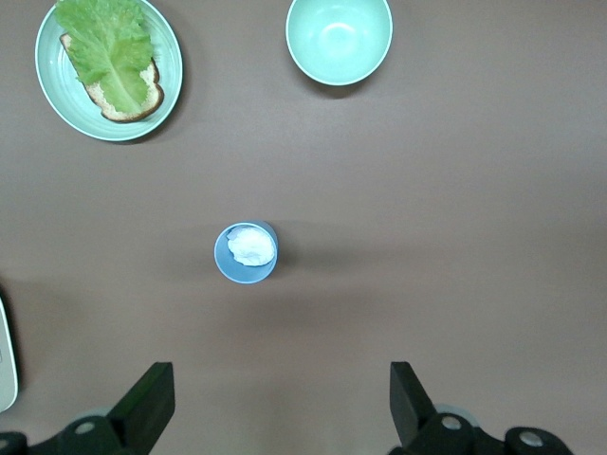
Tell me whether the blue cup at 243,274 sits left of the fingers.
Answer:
Yes.
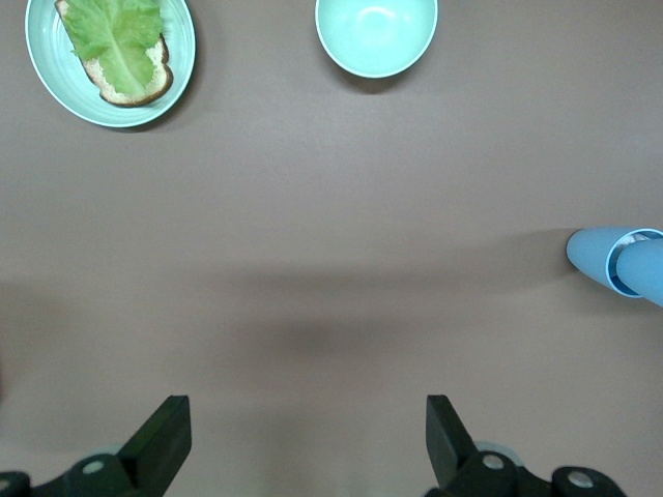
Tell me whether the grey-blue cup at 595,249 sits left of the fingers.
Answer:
No.
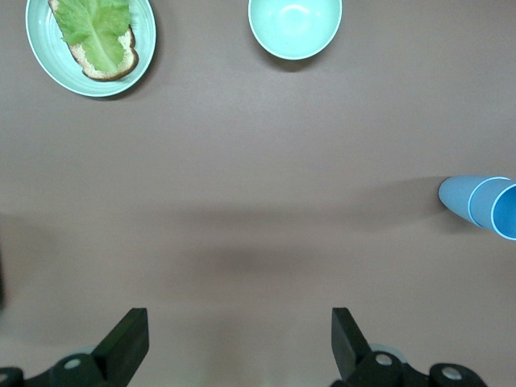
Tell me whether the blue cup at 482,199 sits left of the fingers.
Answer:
No.
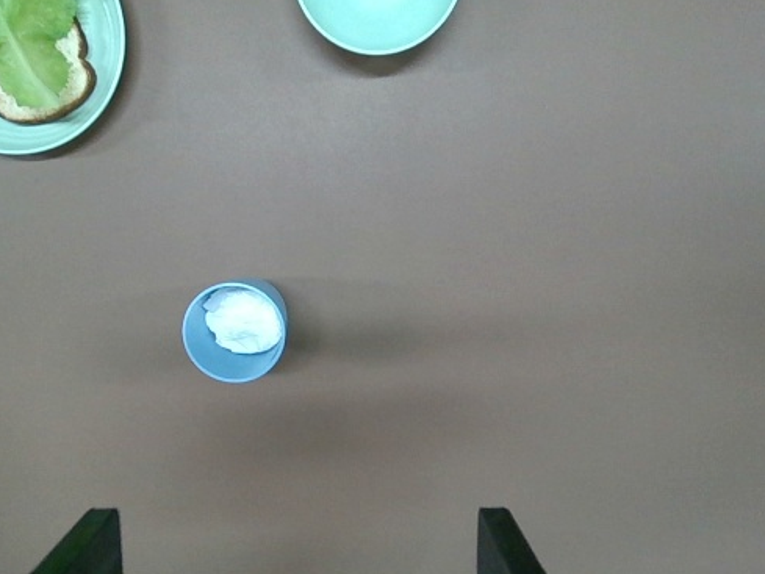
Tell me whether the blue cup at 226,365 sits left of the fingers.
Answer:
Yes.
